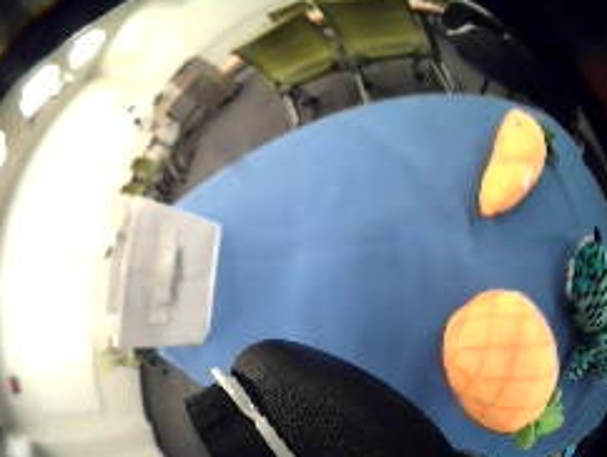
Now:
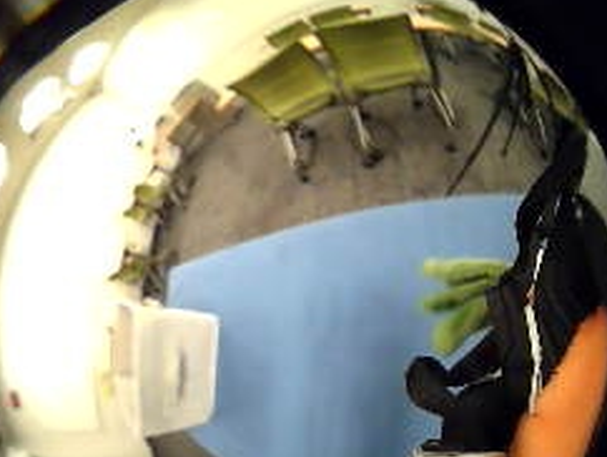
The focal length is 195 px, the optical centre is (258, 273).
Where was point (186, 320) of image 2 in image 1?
[186, 218]
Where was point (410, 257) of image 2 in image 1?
[407, 128]
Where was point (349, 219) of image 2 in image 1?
[349, 112]
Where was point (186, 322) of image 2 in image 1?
[187, 219]
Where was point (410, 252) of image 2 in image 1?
[406, 125]
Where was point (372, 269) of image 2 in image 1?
[375, 141]
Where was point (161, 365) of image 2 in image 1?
[156, 258]
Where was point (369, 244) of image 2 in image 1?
[369, 125]
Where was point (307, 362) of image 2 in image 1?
[319, 233]
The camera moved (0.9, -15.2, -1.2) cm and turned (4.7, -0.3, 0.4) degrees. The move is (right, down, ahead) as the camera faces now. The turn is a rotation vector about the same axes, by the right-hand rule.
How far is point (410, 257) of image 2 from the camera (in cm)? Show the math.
Same point in image 1: (407, 128)
Lens distortion: too large to triangulate
Depth ≈ 19.5 cm
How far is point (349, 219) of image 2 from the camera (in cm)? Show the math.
Same point in image 1: (349, 112)
Lens distortion: too large to triangulate
Depth ≈ 25.5 cm
